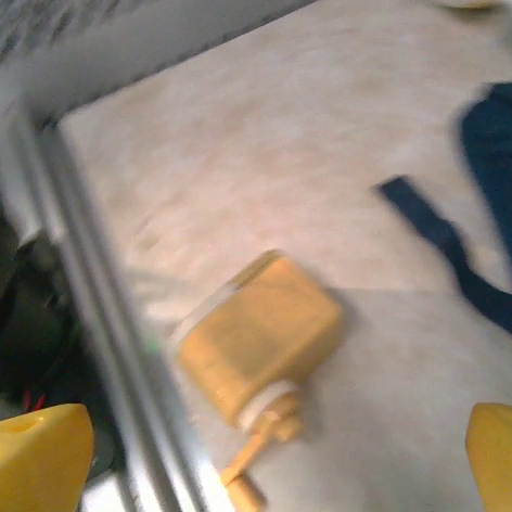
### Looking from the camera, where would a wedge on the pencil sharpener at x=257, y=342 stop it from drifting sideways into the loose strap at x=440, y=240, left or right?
Right.

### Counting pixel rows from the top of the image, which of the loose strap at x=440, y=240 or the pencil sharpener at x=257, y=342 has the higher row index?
The pencil sharpener.

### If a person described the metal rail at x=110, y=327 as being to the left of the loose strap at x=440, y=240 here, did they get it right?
Yes.

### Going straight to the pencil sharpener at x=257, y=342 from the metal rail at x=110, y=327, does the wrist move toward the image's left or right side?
Right.

